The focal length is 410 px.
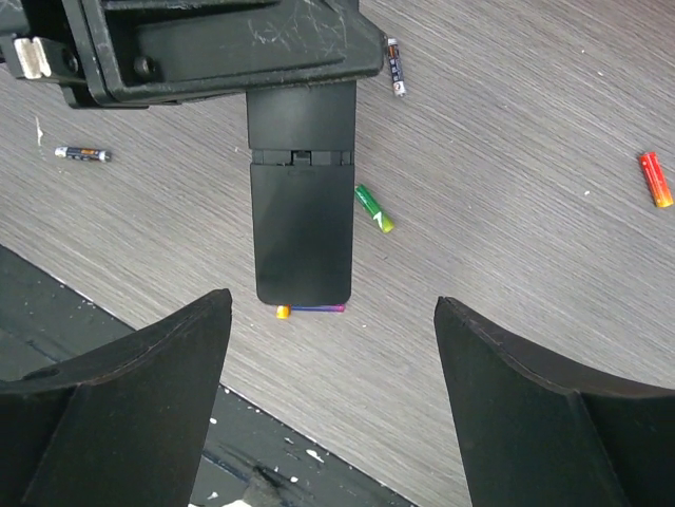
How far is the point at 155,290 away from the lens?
345 mm

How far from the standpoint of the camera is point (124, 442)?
0.253 feet

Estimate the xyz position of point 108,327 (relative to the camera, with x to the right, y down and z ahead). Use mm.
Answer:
(-196, 63, 348)

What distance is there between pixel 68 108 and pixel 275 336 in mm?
254

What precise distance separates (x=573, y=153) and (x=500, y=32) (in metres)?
0.109

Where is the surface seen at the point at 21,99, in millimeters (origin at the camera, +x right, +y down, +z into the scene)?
(-263, -127, 338)

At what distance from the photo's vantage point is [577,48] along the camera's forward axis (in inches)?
12.27

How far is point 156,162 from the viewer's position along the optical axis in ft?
1.103

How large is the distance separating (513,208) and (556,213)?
0.111 ft

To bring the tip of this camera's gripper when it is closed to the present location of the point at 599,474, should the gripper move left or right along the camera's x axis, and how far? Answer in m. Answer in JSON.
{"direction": "right", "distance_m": 0.041}

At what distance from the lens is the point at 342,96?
138 mm

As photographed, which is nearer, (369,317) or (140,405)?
(140,405)

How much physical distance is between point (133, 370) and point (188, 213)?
0.277 meters

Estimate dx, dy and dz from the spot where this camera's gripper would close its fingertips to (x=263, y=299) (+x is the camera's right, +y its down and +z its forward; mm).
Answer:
(-27, 0, 13)

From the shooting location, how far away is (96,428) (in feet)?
0.223

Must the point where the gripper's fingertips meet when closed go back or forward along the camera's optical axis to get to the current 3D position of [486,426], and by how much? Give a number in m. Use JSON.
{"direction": "back", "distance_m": 0.052}

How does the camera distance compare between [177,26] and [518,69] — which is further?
[518,69]

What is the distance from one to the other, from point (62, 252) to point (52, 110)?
0.387ft

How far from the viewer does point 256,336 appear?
1.125 feet

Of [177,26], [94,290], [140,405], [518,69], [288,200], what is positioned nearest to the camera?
[140,405]

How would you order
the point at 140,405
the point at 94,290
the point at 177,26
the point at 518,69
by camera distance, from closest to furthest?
1. the point at 140,405
2. the point at 177,26
3. the point at 518,69
4. the point at 94,290

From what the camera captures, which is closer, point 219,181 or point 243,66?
point 243,66

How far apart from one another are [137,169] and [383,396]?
0.903 ft

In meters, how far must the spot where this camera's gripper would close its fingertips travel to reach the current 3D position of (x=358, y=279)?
0.186

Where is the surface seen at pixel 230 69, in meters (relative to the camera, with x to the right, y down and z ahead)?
(-0.034, -0.057, 0.127)

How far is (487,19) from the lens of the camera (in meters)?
0.314

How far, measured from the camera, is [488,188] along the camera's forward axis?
32.3 cm
